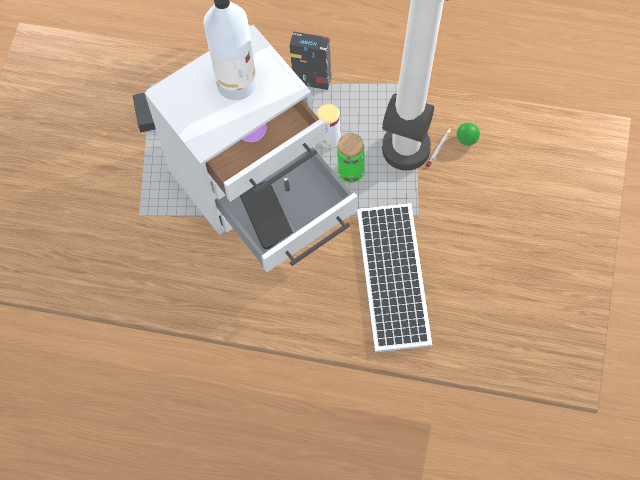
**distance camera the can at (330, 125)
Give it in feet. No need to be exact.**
~9 feet.

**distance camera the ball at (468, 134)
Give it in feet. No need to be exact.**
~10 feet.

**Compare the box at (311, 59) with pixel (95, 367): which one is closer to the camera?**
The box at (311, 59).

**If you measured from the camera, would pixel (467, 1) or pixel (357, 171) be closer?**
Pixel (357, 171).

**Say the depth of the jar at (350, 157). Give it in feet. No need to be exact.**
~9 feet.

